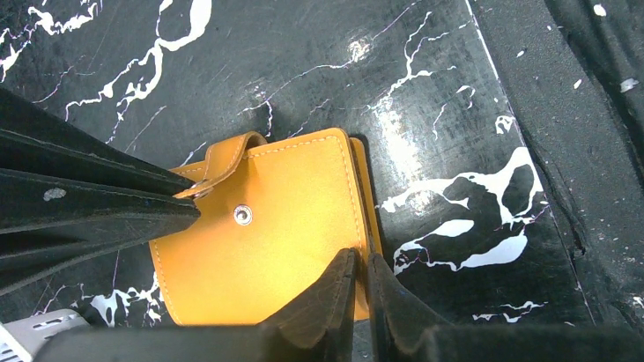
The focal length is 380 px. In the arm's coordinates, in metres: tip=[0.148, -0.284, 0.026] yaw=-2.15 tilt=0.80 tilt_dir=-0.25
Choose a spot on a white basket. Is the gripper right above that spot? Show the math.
White basket: at (24, 334)
Going straight down, the gripper lands at: (372, 251)
Offset right in the picture ≈ -0.177 m
Offset up in the picture ≈ -0.050 m
Picture right, in the arm's axes = (cos(yaw), sin(yaw)) = (cos(-2.15), sin(-2.15)) = (-0.547, -0.837)
Picture up, in the arm's axes = (-sin(yaw), cos(yaw)) = (0.837, -0.547)
Move = offset right × picture right + offset up × picture up = -0.177 × (-0.547, -0.837) + (-0.050) × (0.837, -0.547) = (0.055, 0.175) m
Goal = tip + move = (0.148, -0.284) + (0.055, 0.175) = (0.203, -0.109) m
Length of the move = √(0.055² + 0.175²) = 0.183 m
Lined up (within 0.02 m)? 0.183 ≥ 0.02, so no
